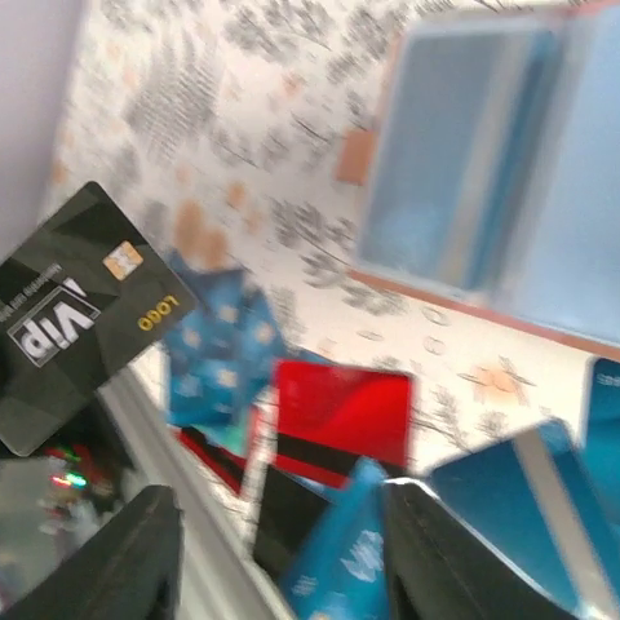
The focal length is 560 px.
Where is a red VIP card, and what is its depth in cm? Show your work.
Location: (345, 406)
Opposite edges: (335, 486), (345, 367)
Span in the image = √((345 − 335)² + (486 − 367)²) = 119 px
True span ≈ 5.3 cm
Depth = focal length × true span ÷ span in the image = 560 × 5.3 ÷ 119 = 24.9 cm
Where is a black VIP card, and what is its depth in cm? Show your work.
Location: (83, 297)
Opposite edges: (4, 261), (108, 377)
Span in the image = √((108 − 4)² + (377 − 261)²) = 156 px
True span ≈ 5.1 cm
Depth = focal length × true span ÷ span in the image = 560 × 5.1 ÷ 156 = 18.3 cm
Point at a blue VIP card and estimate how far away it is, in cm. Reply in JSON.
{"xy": [333, 578], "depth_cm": 23.8}
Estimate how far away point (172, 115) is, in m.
0.405
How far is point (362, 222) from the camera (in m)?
0.223
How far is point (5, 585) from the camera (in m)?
0.650
